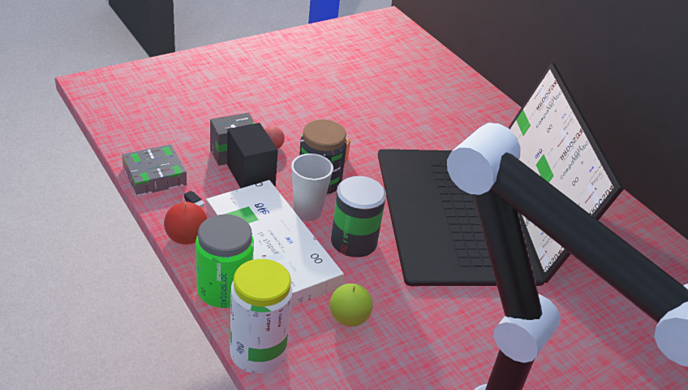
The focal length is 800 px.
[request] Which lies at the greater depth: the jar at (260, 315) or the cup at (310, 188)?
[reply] The cup.
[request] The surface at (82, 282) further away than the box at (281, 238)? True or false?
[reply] True.
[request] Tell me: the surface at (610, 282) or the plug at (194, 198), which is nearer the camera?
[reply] The surface at (610, 282).
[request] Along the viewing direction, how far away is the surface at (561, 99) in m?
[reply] 1.31 meters.
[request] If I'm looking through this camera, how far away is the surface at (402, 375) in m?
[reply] 1.09 meters.
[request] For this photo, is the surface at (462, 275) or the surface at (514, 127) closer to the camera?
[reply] The surface at (462, 275).
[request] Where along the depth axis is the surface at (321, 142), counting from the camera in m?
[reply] 1.28 meters.
